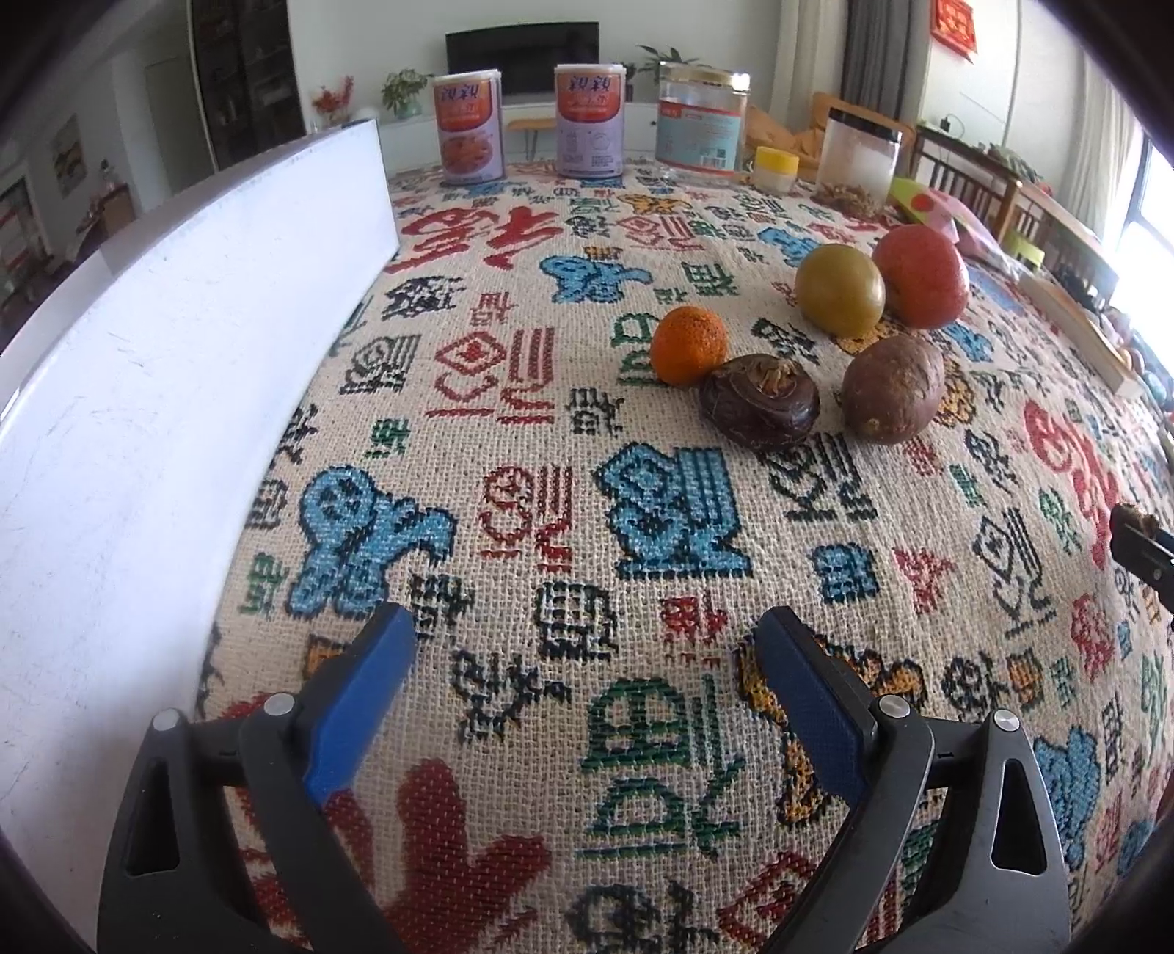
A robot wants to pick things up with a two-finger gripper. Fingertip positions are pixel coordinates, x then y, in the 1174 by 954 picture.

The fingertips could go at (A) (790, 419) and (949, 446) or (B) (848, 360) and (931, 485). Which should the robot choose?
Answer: B

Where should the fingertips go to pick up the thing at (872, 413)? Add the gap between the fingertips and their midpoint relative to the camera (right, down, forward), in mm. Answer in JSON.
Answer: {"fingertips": [[805, 403], [949, 422]], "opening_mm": 79, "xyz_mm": [124, -30, 152]}

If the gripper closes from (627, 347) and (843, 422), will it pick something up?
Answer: No

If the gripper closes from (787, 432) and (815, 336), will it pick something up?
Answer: No

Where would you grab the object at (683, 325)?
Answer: [[696, 468], [747, 347]]

